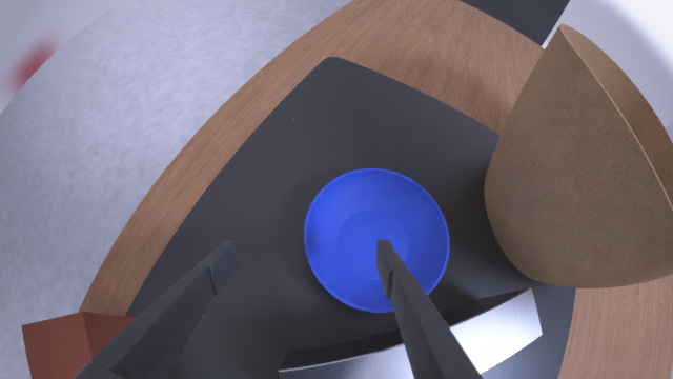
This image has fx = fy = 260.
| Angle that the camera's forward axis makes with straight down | 28 deg |
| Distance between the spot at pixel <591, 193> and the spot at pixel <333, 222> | 20 cm |
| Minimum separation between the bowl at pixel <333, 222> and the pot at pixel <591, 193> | 6 cm |
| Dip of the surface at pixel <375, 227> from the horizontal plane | 0 deg |
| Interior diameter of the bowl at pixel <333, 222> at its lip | 11 cm |
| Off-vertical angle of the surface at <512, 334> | 90 deg |
